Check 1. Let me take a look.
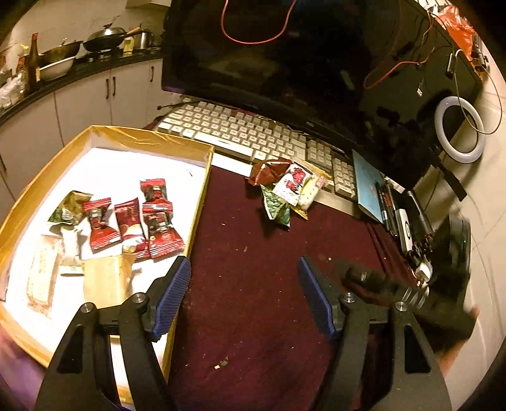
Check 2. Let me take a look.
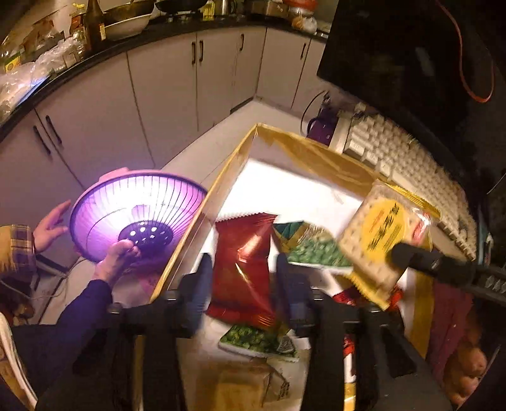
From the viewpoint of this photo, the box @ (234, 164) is 153 mm away.
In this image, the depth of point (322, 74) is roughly 262 mm.
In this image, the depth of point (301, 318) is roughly 63 mm.
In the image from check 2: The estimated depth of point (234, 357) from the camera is 104 mm.
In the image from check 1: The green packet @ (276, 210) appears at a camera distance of 232 mm.
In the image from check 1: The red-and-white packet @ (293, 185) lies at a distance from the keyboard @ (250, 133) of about 143 mm.
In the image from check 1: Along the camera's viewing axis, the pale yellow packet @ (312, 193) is 292 mm out.
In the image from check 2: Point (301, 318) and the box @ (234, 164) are 121 mm apart.
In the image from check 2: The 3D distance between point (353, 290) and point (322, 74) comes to 331 mm.
